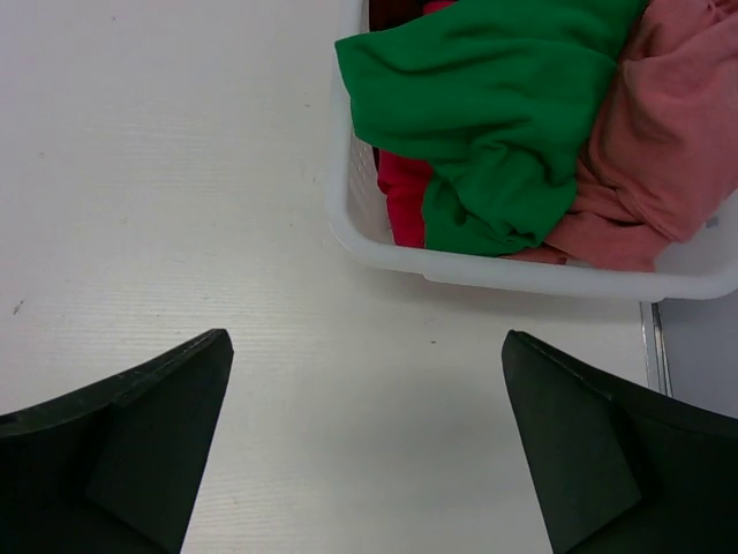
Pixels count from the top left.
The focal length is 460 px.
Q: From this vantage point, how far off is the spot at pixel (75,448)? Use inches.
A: Around 2.8 inches.
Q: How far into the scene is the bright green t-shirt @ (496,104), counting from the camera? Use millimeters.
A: I'd estimate 235 millimeters.
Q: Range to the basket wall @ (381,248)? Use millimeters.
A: Maybe 254 millimeters.
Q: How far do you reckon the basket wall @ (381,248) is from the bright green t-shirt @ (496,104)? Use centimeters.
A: roughly 9.7 centimeters
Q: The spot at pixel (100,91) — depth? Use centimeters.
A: Roughly 36.4 centimeters.
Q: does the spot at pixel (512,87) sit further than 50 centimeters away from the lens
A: No.
